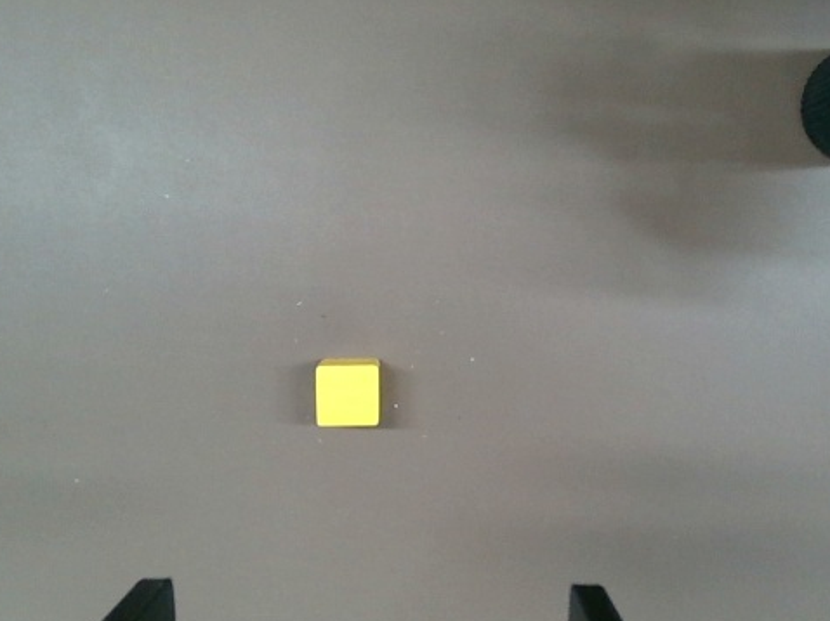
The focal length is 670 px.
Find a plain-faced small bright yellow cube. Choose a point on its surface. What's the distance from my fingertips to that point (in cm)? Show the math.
Where the fingertips would meet: pixel (378, 601), depth ≈ 16.4 cm
Plain-faced small bright yellow cube: pixel (346, 384), depth ≈ 53.9 cm
Forward = object depth - fingertip depth = 53.9 - 16.4 = 37.5 cm
Right of the fingertips ≈ -5.0 cm
Down from the fingertips ≈ -3.8 cm
Straight-line distance = sqrt(forward^2 + right^2 + down^2) = sqrt(37.5^2 + (-5.0)^2 + (-3.8)^2) = 38.0 cm
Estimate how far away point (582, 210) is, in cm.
56.9
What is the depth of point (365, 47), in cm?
54.9
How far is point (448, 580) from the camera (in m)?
0.61
